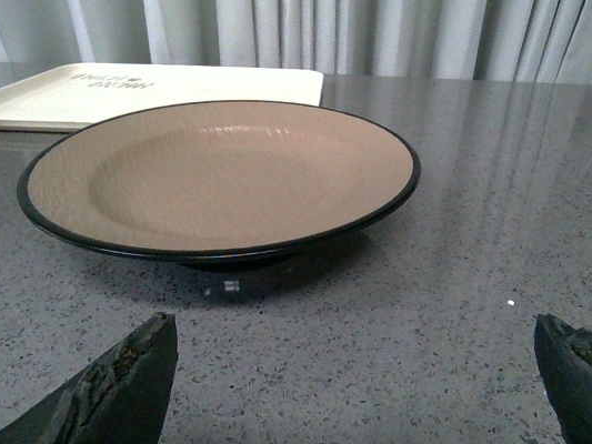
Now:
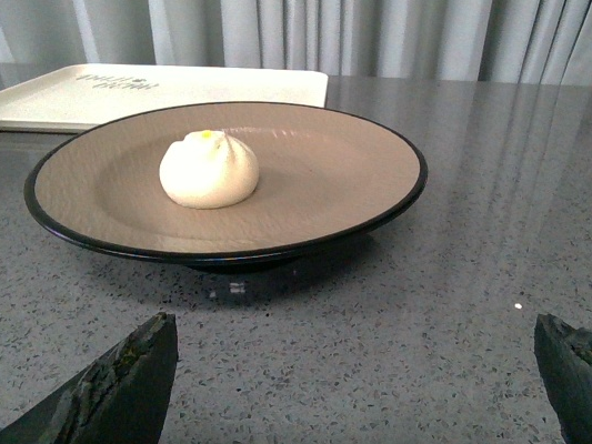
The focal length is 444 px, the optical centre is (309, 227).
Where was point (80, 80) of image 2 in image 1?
[75, 79]
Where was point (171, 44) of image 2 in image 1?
[166, 44]
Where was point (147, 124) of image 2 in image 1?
[141, 123]
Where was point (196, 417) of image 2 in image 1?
[189, 414]
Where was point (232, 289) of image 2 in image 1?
[226, 287]
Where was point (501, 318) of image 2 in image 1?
[494, 314]
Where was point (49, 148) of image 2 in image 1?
[42, 147]
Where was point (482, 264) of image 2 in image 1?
[475, 261]
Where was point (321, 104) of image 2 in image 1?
[316, 103]
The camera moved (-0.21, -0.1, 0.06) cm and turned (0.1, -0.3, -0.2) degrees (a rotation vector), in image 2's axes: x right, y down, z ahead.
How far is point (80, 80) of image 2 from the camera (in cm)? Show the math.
In image 1: (75, 79)
Lens distortion: small
Corrected for the turn = (75, 79) rotated by (-0.1, 0.3, 0.2) degrees = (79, 79)
Shift in x = 79 − 80 = -1 px, too small to triangulate
Depth ≈ 62.6 cm
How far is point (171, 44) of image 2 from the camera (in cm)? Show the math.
In image 1: (166, 44)
Lens distortion: small
Corrected for the turn = (166, 44) rotated by (-0.1, 0.3, 0.2) degrees = (169, 45)
Shift in x = 169 − 171 = -2 px, too small to triangulate
Depth ≈ 67.4 cm
